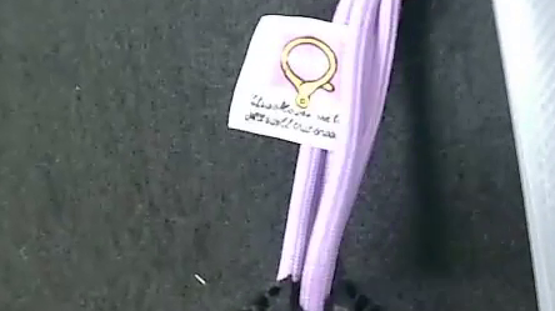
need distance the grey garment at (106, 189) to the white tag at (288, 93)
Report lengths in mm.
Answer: 87
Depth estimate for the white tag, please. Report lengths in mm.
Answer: 131
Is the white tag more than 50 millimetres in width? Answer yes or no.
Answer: No.
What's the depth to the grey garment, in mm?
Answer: 186
